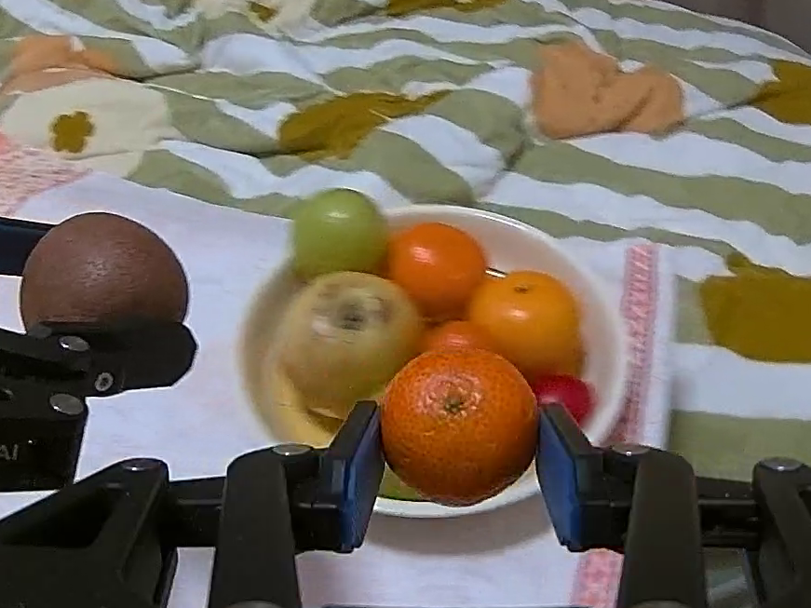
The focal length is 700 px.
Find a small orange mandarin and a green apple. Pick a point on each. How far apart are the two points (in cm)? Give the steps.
Small orange mandarin: pixel (460, 425), depth ≈ 12.9 cm
Green apple: pixel (341, 234), depth ≈ 35.5 cm
Difference across the image ≈ 7.3 cm
Depth difference = 35.5 - 12.9 = 22.6 cm
Distance = √(difference across the image² + depth difference²) = √(7.3² + 22.6²) = 23.7 cm
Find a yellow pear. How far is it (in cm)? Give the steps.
Pixel: (348, 341)
Edge pixels: (294, 391), (393, 283)
Apparent span = √((393 - 294)² + (391 - 283)²) = 147 px
Actual span ≈ 7.0 cm
Depth = focal length × actual span / apparent span = 700 × 7.0 / 147 = 33.3 cm
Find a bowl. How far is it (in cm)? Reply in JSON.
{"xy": [588, 285], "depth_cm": 37.5}
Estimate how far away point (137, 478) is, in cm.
8.7
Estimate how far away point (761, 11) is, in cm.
130.8
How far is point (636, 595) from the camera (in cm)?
6.2
